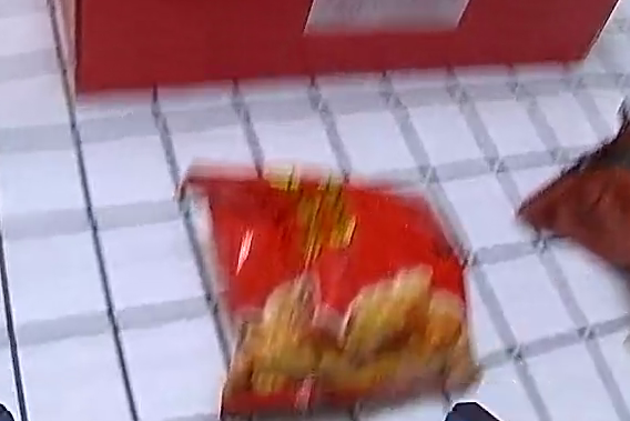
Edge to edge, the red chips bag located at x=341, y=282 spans 3.4 inches.
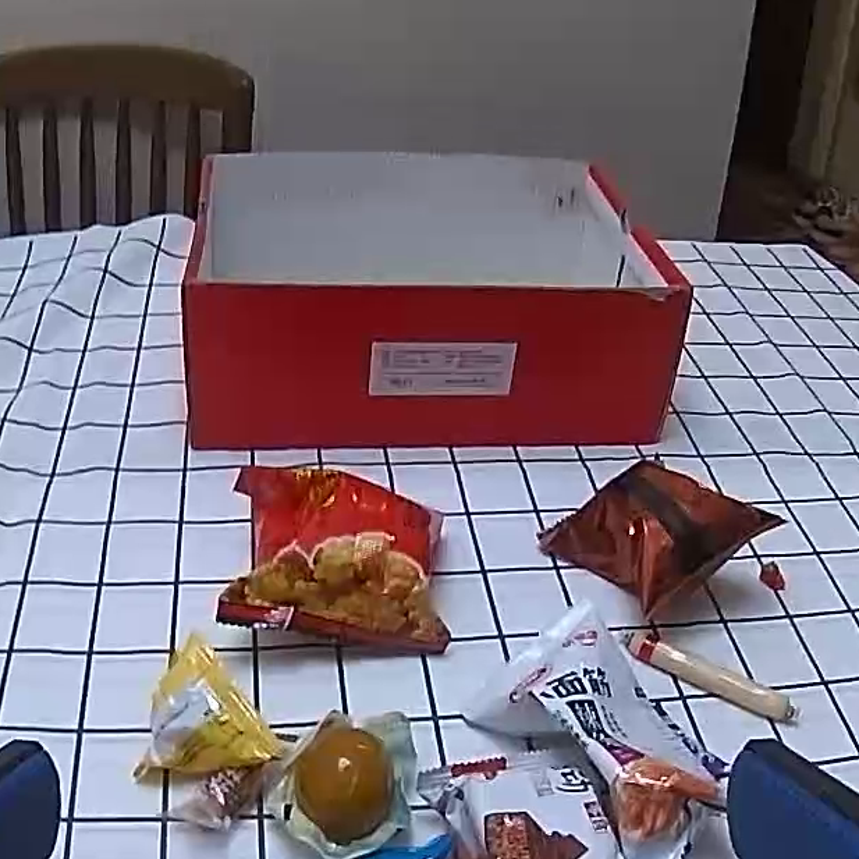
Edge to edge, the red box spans 10.8 inches.
